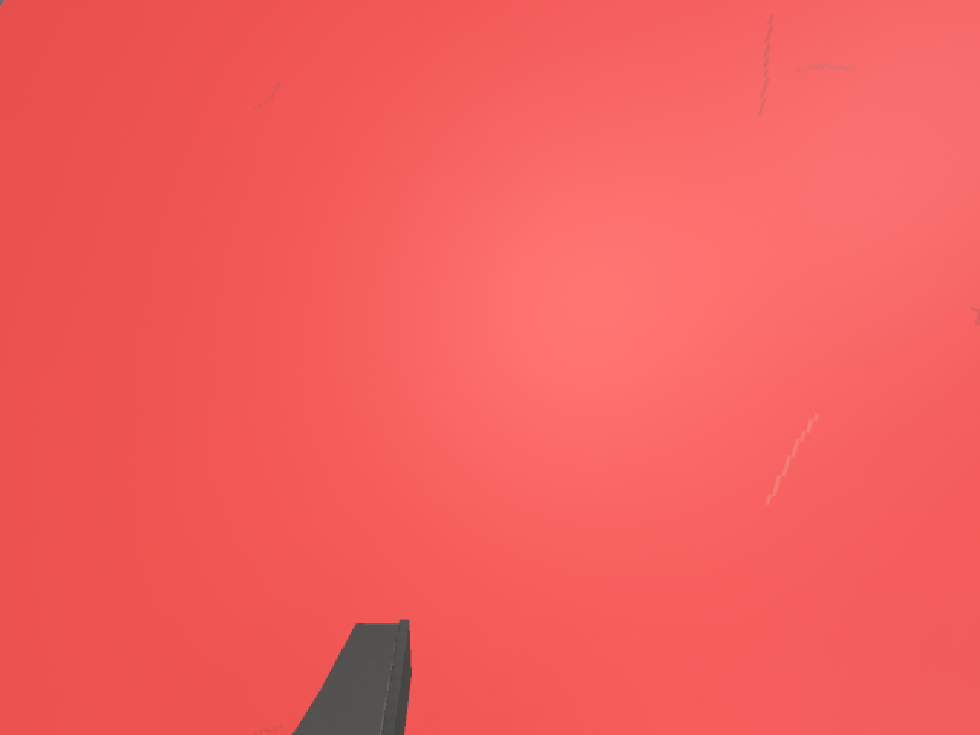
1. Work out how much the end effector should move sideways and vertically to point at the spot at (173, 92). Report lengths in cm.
left: 9, then up: 6
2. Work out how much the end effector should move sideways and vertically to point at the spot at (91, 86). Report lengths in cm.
left: 10, then up: 6
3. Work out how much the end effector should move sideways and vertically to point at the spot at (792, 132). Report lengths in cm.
right: 2, then up: 5
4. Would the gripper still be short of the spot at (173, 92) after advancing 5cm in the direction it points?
yes
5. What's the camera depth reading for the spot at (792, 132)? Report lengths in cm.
15
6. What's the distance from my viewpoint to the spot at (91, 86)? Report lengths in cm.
16
